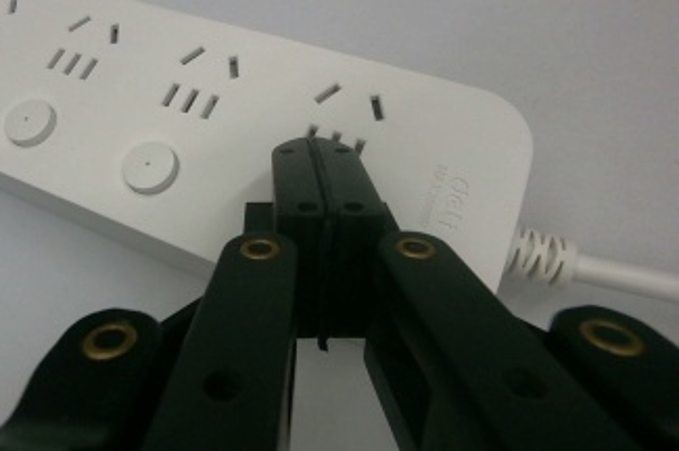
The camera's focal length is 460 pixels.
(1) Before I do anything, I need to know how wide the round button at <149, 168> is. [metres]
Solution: 0.015 m
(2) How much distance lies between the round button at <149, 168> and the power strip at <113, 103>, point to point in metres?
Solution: 0.028 m
